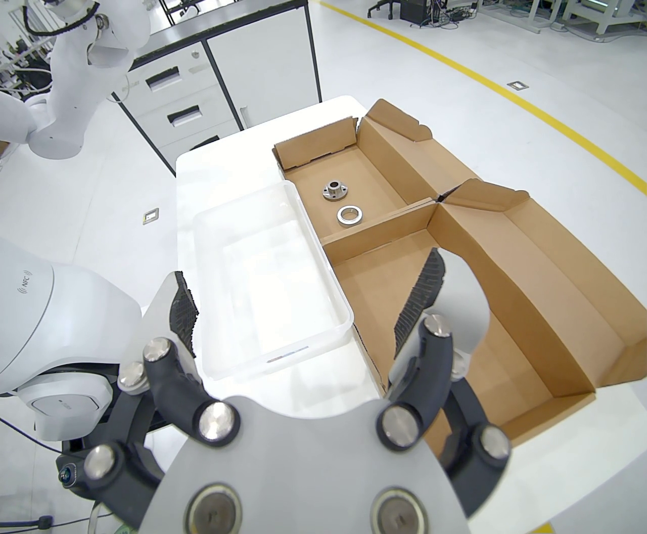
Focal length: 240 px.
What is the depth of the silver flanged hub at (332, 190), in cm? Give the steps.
Physical span ≈ 5.4 cm
Edge pixels: (322, 190), (347, 190)
Apparent span = 347 − 322 = 25 px
Distance from the camera = focal length × physical span ÷ apparent span = 240 × 5.4 ÷ 25 = 51.8 cm
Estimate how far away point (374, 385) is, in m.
0.332
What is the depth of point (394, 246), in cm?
44.5
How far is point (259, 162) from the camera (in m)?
0.666
